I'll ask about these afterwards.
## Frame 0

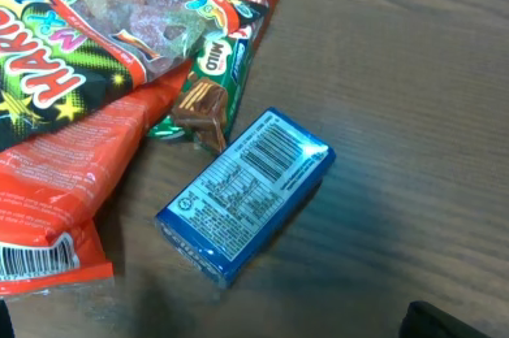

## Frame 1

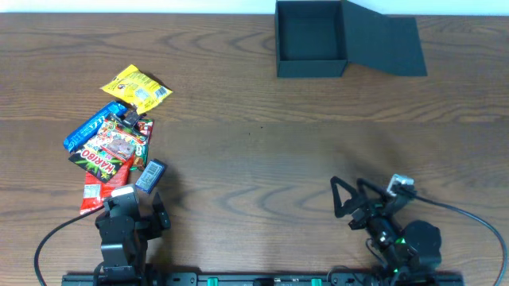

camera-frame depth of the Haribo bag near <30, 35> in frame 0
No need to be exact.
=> The Haribo bag near <30, 35> in frame 0 sits about 8 in away.
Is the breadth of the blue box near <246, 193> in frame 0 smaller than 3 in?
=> yes
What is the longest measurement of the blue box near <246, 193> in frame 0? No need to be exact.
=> Roughly 3 in.
